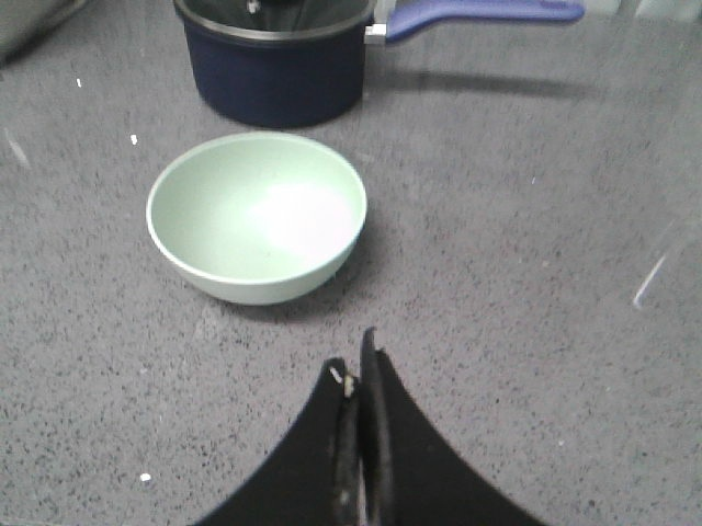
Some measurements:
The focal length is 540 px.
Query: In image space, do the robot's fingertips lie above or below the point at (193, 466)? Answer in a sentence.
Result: The robot's fingertips appear above the point at (193, 466) in the image.
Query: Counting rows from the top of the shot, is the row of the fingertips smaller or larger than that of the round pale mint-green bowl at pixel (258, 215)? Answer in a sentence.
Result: The row number is larger for the fingertips.
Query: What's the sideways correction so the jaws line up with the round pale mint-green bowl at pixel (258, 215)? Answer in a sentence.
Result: The lateral move that lines the hand up with the round pale mint-green bowl at pixel (258, 215) is 7.1 cm to the left.
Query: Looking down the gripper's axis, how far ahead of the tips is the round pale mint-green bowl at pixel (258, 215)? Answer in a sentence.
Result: The axial distance from the jaws to the round pale mint-green bowl at pixel (258, 215) is 28.2 cm.
